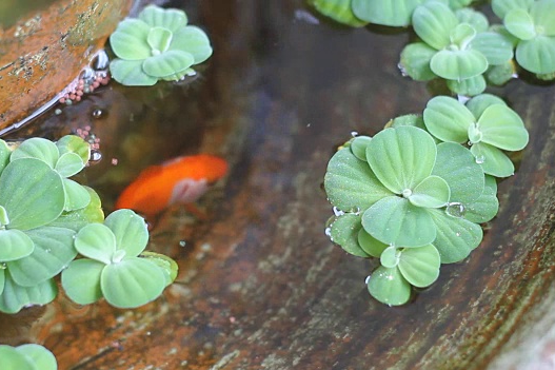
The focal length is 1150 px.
A string stretched from the spot at pixel 544,202 to the goldfish @ 172,183 would measure 17.3 centimetres.
The rosette of green leaf @ 432,220 sits 50.7 centimetres from the camera.
A string stretched from the rosette of green leaf @ 432,220 to the water lettuce plant @ 421,189 would measure 1.5 centimetres.
The z-distance from the camera to the goldfish @ 172,183 is 54.0 centimetres.
The distance from the spot at pixel 345,240 to the floating aquatic plant @ 117,264 is 10.4 centimetres.
